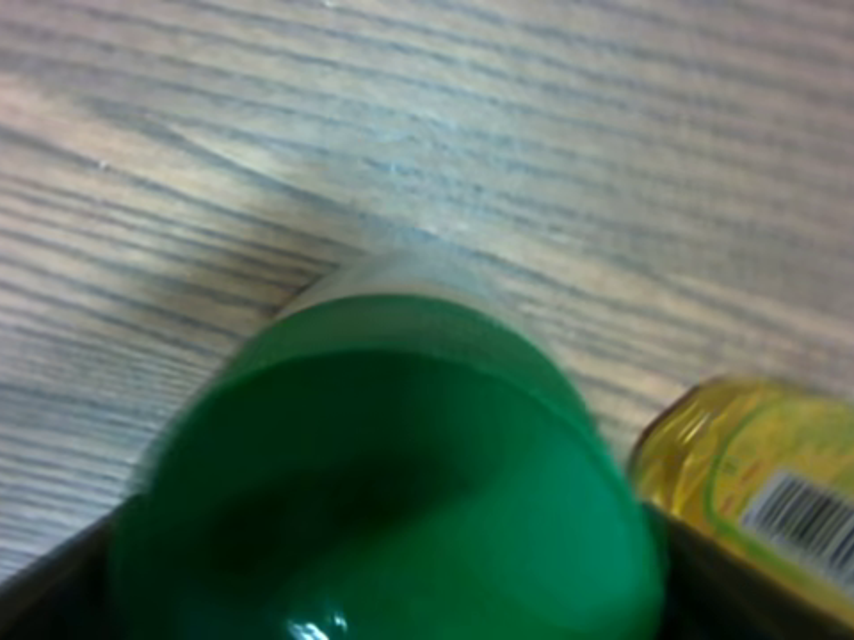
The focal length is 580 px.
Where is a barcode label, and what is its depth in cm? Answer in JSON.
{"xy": [847, 541], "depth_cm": 10.6}
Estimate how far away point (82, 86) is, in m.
0.14
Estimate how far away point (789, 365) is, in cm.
17.6
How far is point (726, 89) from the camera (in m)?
0.17
